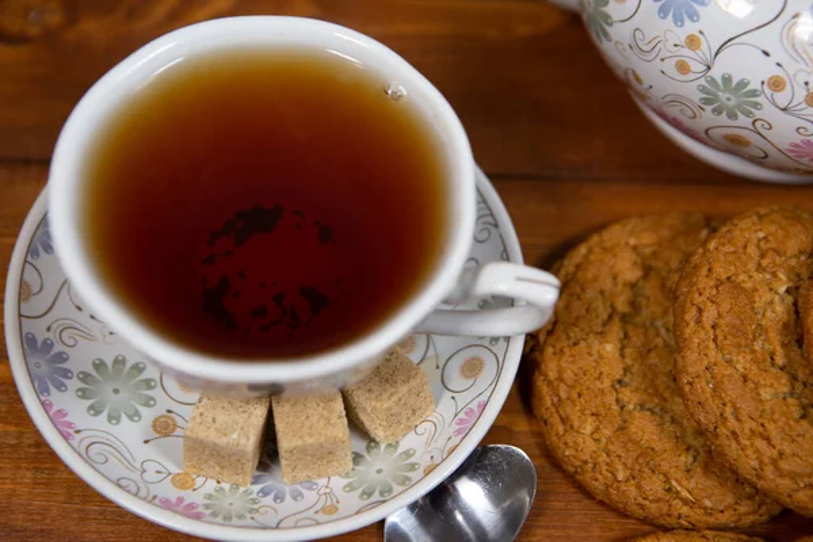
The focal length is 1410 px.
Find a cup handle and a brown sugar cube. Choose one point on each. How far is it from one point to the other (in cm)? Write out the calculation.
Cup handle: pixel (502, 286), depth ≈ 30.9 cm
Brown sugar cube: pixel (225, 438), depth ≈ 32.9 cm
Difference in the image plane ≈ 7.3 cm
Depth difference = 32.9 − 30.9 = 2.0 cm
Straight-line distance = √(difference in the image plane² + depth difference²) = √(7.3² + 2.0²) = 7.6 cm
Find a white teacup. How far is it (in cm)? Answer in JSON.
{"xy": [386, 329], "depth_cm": 30.6}
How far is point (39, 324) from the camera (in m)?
0.346
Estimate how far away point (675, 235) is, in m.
0.384
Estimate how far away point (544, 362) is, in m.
0.370
